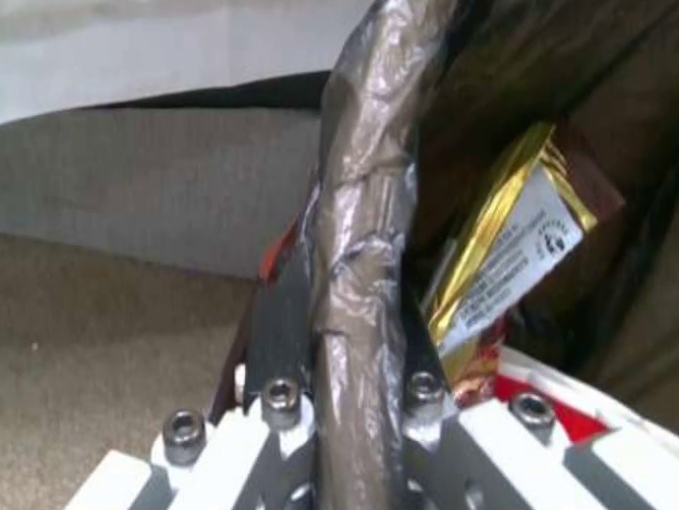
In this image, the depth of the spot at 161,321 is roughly 456 millimetres.
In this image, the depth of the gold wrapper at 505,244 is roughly 213 millimetres.
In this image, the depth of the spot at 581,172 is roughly 209 millimetres.
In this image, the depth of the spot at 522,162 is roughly 208 millimetres.
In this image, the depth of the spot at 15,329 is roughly 407 millimetres.
